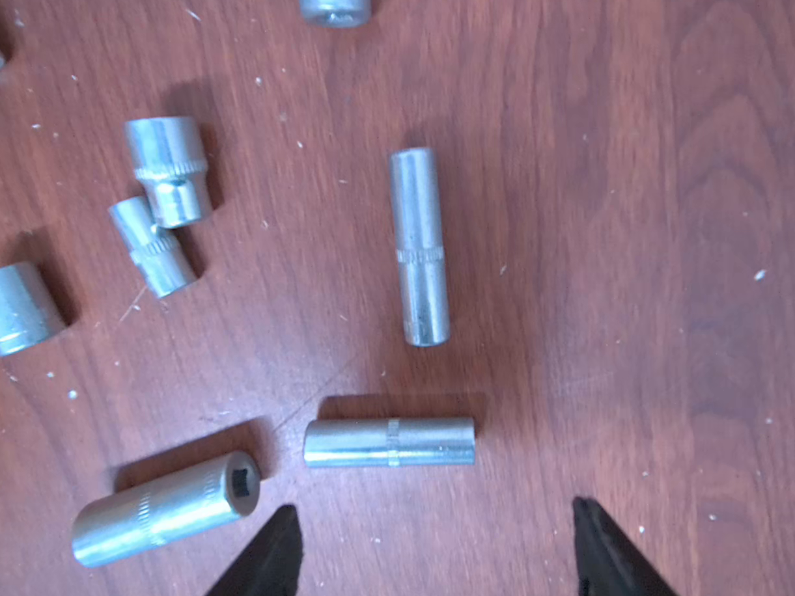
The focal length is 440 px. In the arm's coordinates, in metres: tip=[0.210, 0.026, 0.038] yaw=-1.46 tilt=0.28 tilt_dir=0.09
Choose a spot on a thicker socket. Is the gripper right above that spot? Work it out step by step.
Thicker socket: at (9, 300)
Where the gripper would land: (449, 472)
Gap right in the picture: about -0.109 m
Gap up in the picture: about 0.043 m
Picture right, in the arm's axes = (cos(yaw), sin(yaw)) = (cos(-1.46), sin(-1.46)) = (0.111, -0.994)
Picture up, in the arm's axes = (-sin(yaw), cos(yaw)) = (0.994, 0.111)
Move = gap right * picture right + gap up * picture up = -0.109 * (0.111, -0.994) + 0.043 * (0.994, 0.111) = (0.031, 0.113) m
Goal = tip + move = (0.210, 0.026) + (0.031, 0.113) = (0.241, 0.139) m
Length of the move = sqrt(0.031^2 + 0.113^2) = 0.117 m
Lined up (within 0.02 m)? 0.117 >= 0.02, so no
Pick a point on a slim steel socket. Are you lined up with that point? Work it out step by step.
Slim steel socket: at (200, 498)
Where the gripper would land: (449, 472)
Gap right in the picture: about -0.064 m
Gap up in the picture: about -0.005 m
Picture right, in the arm's axes = (cos(yaw), sin(yaw)) = (cos(-1.46), sin(-1.46)) = (0.111, -0.994)
Picture up, in the arm's axes = (-sin(yaw), cos(yaw)) = (0.994, 0.111)
Move = gap right * picture right + gap up * picture up = -0.064 * (0.111, -0.994) + (-0.005) * (0.994, 0.111) = (-0.012, 0.063) m
Goal = tip + move = (0.210, 0.026) + (-0.012, 0.063) = (0.198, 0.089) m
Length of the move = sqrt((-0.012)^2 + 0.063^2) = 0.064 m
Lined up (within 0.02 m)? 0.064 >= 0.02, so no
